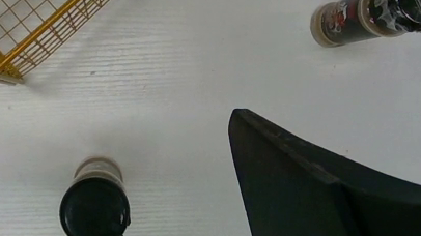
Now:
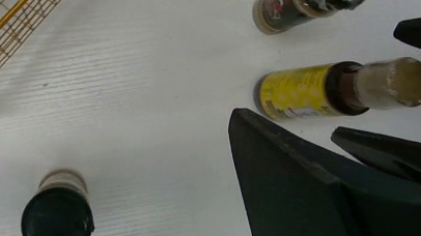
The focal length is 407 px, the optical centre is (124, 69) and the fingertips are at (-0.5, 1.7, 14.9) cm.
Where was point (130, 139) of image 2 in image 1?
[169, 135]
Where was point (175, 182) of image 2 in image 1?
[210, 184]
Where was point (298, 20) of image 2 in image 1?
[359, 36]
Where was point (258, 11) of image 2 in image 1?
[317, 22]
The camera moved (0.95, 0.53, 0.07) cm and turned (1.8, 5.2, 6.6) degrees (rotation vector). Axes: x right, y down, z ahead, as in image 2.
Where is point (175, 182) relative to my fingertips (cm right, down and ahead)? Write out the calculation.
In image 1: (210, 184)
Lens distortion: small
With the camera's turn undone = (210, 184) rotated by (-1.8, -5.2, -6.6) degrees = (186, 187)
Disparity in x = 186 - 175 = 11 px
Pixels from centre = 186 - 124 = 62 px
Depth = (focal length * move right - pixels from centre * move ahead) / disparity = (407 * 0.95 - 62 * 0.07) / 11 = (386.65 - 4.34) / 11 = 382.31 / 11 = 34.8 cm
Right of the camera = (x - centre x) * depth / focal length = (175 - 124) * 34.8 / 407 = 4.4 cm
Down from the camera = (y - centre y) * depth / focal length = (182 - 69) * 34.8 / 407 = 9.7 cm
Offset = (right, down, depth) - fingertips = (4.4, 9.7, 34.8) - (-0.5, 1.7, 14.9) = (4.9, 8.0, 19.9) cm
Would the fingertips close on that exact spot? no
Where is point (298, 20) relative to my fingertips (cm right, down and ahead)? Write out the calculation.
In image 1: (359, 36)
Lens distortion: small, but the shift is too small to rely on once the turn is undone
Depth ~ 32.0 cm
Right of the camera = (x - centre x) * depth / focal length = (298 - 124) * 32.0 / 407 = 13.7 cm
Down from the camera = (y - centre y) * depth / focal length = (20 - 69) * 32.0 / 407 = -3.9 cm
Offset = (right, down, depth) - fingertips = (13.7, -3.9, 32.0) - (-0.5, 1.7, 14.9) = (14.2, -5.6, 17.1) cm
Would the fingertips close on that exact spot? no
